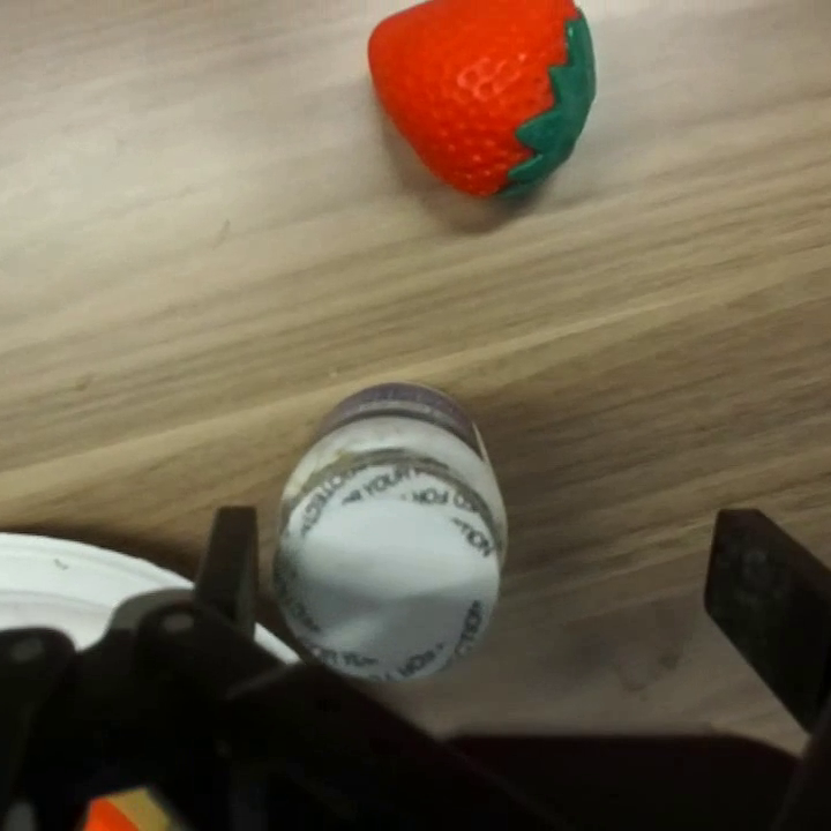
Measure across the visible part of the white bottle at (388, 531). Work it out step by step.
Actual size: about 4.0 cm
Edges: (281, 520), (506, 543)
Size in the image = sqrt((506 - 281)^2 + (543 - 520)^2) = 226 px
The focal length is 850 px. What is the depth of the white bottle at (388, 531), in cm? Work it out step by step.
Depth = focal length * actual size / size in the image = 850 * 4.0 / 226 = 15.0 cm
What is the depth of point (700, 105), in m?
0.203
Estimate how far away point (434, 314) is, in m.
0.220
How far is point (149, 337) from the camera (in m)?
0.229
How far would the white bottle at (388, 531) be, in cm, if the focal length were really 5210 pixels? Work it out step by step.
Depth = focal length * actual size / size in the image = 5210 * 4.0 / 226 = 92.2 cm
